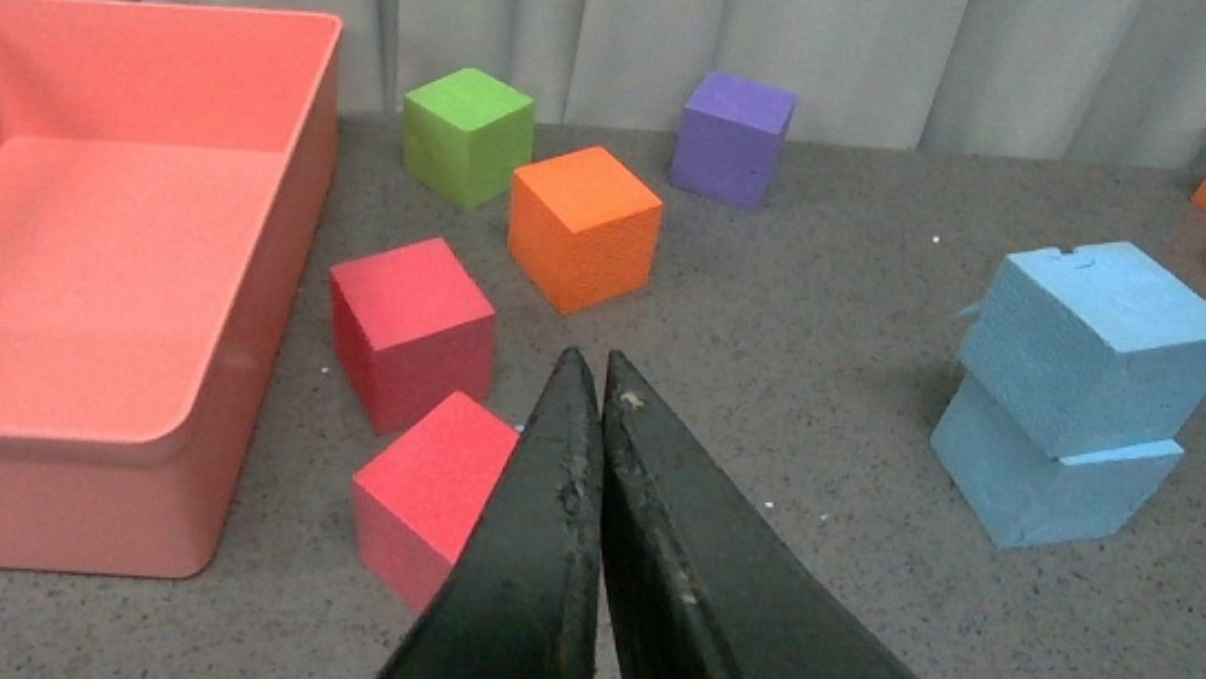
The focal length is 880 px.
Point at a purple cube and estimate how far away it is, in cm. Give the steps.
Position in the image: (733, 120)
Endpoints: (713, 196), (748, 80)
Size in pixels = √((748 − 713)² + (196 − 80)²) = 121 px
True size ≈ 8.0 cm
Distance = focal length × true size ÷ size in pixels = 880 × 8.0 ÷ 121 = 58.2 cm
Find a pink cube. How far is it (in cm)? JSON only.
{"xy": [415, 320], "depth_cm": 39.4}
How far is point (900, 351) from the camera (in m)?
0.484
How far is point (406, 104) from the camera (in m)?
0.561
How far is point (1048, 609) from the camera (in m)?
0.363
